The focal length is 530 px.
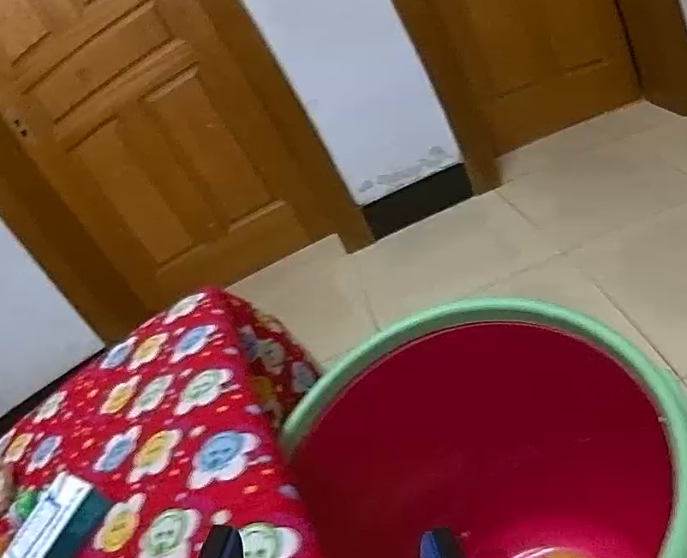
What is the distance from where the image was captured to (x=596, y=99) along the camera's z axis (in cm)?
176.8

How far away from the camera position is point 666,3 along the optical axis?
54.76 inches

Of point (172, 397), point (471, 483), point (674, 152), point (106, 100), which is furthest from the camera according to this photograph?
point (106, 100)

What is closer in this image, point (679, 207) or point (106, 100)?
point (679, 207)

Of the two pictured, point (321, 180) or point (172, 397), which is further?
point (321, 180)

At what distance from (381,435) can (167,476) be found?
14.5 cm

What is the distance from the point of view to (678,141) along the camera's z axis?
1437mm

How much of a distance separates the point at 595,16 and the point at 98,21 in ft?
5.469

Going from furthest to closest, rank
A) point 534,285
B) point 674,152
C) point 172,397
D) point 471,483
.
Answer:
point 674,152 > point 534,285 > point 471,483 > point 172,397

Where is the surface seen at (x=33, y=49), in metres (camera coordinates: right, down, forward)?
(-0.986, -0.824, 1.423)

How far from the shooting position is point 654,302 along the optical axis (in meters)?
0.958

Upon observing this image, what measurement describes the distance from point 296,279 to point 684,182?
1.220 meters

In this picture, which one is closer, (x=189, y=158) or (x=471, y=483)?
(x=471, y=483)

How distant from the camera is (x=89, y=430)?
0.360 meters

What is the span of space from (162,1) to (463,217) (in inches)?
45.28

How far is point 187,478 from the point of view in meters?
0.253

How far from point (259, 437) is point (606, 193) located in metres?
1.383

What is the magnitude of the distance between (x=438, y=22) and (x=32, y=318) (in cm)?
161.0

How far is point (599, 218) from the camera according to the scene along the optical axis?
1275 millimetres

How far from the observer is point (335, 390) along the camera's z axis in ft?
1.072

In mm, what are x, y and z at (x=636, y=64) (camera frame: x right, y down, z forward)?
(1097, -890, 1704)

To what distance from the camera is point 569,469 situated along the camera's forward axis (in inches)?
12.87

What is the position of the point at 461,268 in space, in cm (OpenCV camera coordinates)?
(30.3, -3.3, 135.7)
